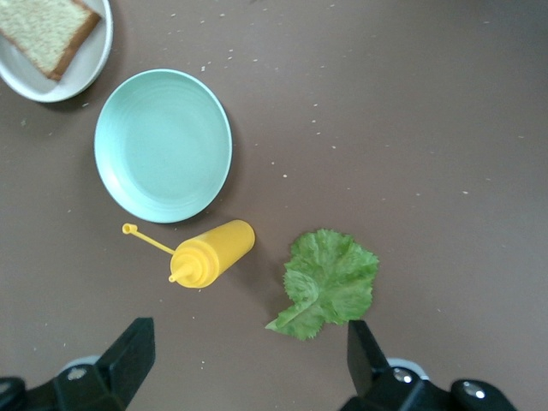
Question: Does the yellow squeeze bottle sit on the left-hand side of the gripper in this picture?
Answer: yes

Question: Fingertips: closer than 20 centimeters to the plate near column 164, row 137?
Answer: no

Question: aim check on the green lettuce leaf, tolerance 5 centimeters
Answer: no

